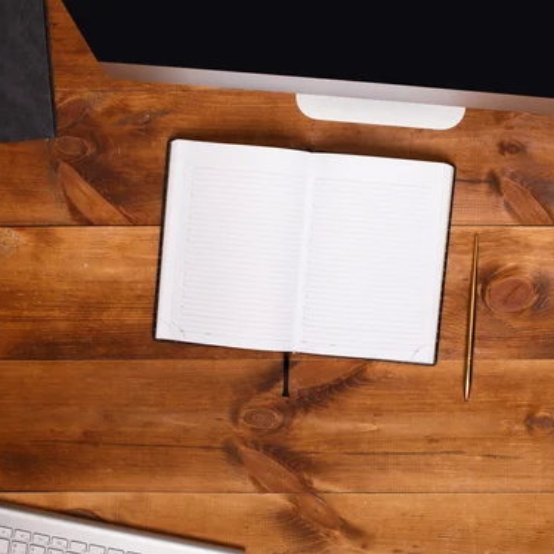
The physical width of the lined notebook page @ 232,245 comes out to 143 millimetres.
The longest visible dimension of the black notebook @ 303,251 is 293 millimetres.
From the viewpoint of this photo, the black notebook @ 303,251 is 1163 millimetres away.
The object referred to as the lined notebook page @ 232,245 is roughly 207 millimetres long.
